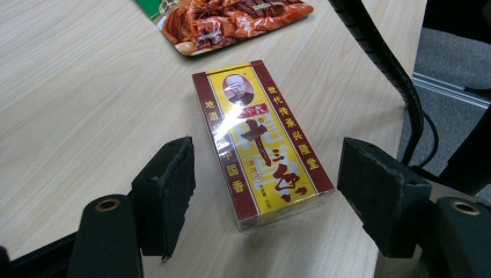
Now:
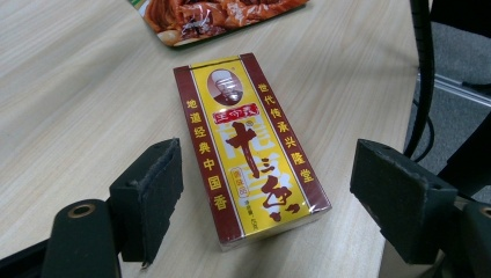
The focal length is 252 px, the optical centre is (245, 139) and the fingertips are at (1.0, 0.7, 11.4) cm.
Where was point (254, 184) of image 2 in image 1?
[266, 171]
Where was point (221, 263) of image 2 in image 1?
[239, 242]
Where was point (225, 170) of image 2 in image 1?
[241, 160]
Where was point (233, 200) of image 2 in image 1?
[249, 185]
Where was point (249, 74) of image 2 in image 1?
[259, 78]
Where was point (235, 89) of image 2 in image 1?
[247, 92]
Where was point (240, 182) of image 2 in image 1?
[254, 169]
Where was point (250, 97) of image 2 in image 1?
[261, 98]
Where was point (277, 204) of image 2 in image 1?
[287, 187]
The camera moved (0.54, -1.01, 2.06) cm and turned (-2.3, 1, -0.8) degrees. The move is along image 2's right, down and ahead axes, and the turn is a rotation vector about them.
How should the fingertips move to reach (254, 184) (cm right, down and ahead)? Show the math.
In image 1: (266, 171)
Lens distortion: small
With the camera's turn undone = (266, 171) rotated by (2.3, -1, 0.8) degrees = (261, 161)
Parallax in y = 161 - 184 = -23 px
Pixels from centre = 161 - 139 = 22 px
Depth = (focal length * move down - pixels from centre * move ahead) / parallax = (252 * (-1.01) - 22 * 2.06) / (-23) = (-254.52 - 45.32) / (-23) = -299.84 / (-23) = 13.0 cm
Right of the camera = (x - centre x) * depth / focal length = (254 - 245) * 13.0 / 252 = 0.5 cm
Down from the camera = (y - centre y) * depth / focal length = (184 - 139) * 13.0 / 252 = 2.3 cm
From the fingertips = (right, down, depth) - fingertips = (0.5, 2.3, 13.0) - (1.0, 0.7, 11.4) = (-0.5, 1.6, 1.6) cm
Would the fingertips close on that exact spot? no
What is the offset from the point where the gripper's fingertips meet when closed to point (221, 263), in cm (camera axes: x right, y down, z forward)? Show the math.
In image 1: (239, 242)
Lens distortion: small
With the camera's turn undone = (239, 242) rotated by (2.3, -1, 0.8) degrees = (233, 230)
Parallax in y = 230 - 263 = -33 px
Pixels from centre = 230 - 139 = 91 px
Depth = (focal length * move down - pixels from centre * move ahead) / parallax = (252 * (-1.01) - 91 * 2.06) / (-33) = (-254.52 - 187.46) / (-33) = -441.98 / (-33) = 13.4 cm
Right of the camera = (x - centre x) * depth / focal length = (221 - 245) * 13.4 / 252 = -1.3 cm
Down from the camera = (y - centre y) * depth / focal length = (263 - 139) * 13.4 / 252 = 6.6 cm
From the fingertips = (right, down, depth) - fingertips = (-1.3, 6.6, 13.4) - (1.0, 0.7, 11.4) = (-2.3, 5.9, 2.0) cm
Would the fingertips close on that exact spot? no
